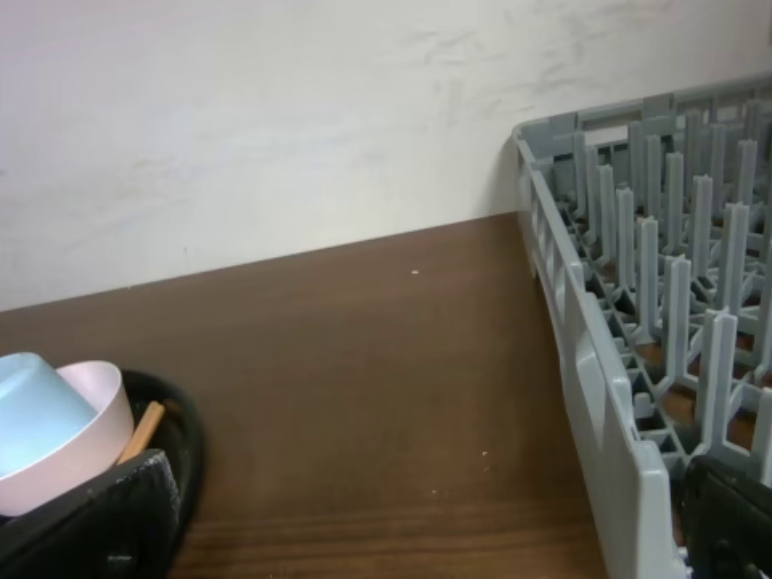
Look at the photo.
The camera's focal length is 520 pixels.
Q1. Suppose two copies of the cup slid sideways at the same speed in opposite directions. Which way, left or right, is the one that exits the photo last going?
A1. right

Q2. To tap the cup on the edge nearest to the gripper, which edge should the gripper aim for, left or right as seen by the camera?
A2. right

